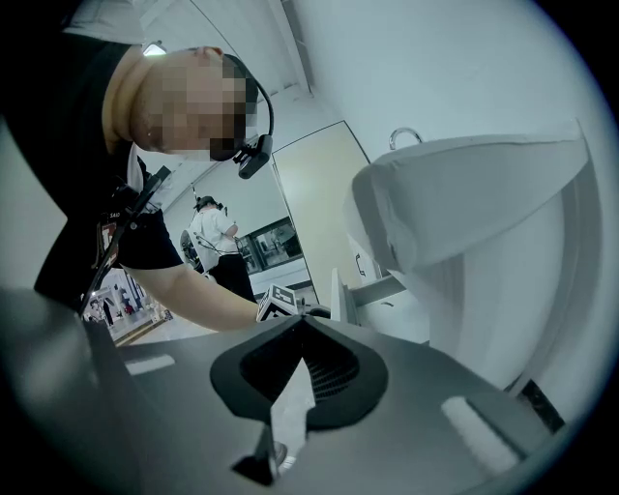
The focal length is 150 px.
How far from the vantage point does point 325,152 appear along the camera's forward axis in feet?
4.357

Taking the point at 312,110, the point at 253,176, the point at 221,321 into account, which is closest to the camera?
the point at 221,321

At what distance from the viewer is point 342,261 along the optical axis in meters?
1.264

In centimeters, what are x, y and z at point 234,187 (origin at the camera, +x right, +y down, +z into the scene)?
(-124.9, -98.4, 229.5)

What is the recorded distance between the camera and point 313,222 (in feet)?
4.423

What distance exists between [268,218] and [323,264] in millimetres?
1358

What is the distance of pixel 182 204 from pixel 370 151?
3.655 m

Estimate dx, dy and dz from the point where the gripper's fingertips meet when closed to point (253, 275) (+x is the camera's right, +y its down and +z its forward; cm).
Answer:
(-93.9, 51.2, 240.2)

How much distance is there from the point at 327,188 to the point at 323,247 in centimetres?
56.6

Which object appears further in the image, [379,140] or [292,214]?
[292,214]

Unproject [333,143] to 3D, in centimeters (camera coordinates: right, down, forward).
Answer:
(27.2, -102.3, 130.7)

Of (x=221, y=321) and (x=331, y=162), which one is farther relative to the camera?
(x=331, y=162)

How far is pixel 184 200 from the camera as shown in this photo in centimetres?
258.0

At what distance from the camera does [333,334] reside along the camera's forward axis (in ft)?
0.253

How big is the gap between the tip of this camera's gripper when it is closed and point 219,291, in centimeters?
29.2

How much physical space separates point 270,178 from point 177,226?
2.594 meters

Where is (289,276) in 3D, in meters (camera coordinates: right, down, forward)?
(-0.255, 0.503, 2.160)

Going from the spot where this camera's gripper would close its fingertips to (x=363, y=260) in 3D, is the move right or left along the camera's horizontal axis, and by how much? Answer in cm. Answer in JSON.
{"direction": "right", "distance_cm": 24.8}

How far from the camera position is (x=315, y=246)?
4.392ft

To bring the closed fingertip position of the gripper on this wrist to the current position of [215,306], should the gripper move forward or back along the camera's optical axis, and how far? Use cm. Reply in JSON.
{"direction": "forward", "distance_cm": 17.6}

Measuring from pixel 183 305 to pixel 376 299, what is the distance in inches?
19.35

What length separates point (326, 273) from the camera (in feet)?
4.278

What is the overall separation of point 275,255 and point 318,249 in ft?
4.401

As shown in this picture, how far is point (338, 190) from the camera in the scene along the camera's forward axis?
4.222 feet

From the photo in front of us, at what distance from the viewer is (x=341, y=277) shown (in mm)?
1263

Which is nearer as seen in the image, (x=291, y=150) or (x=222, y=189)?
(x=291, y=150)

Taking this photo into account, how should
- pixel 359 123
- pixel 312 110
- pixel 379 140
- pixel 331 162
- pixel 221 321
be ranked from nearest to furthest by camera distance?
pixel 221 321, pixel 379 140, pixel 359 123, pixel 331 162, pixel 312 110
